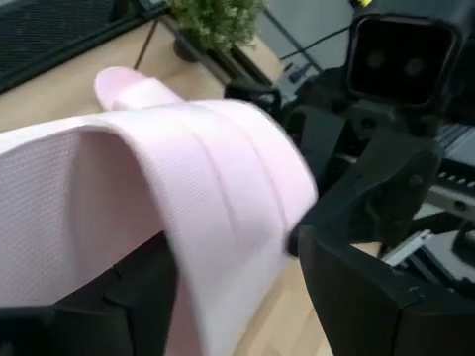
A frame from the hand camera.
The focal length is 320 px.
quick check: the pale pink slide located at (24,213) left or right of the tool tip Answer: Left
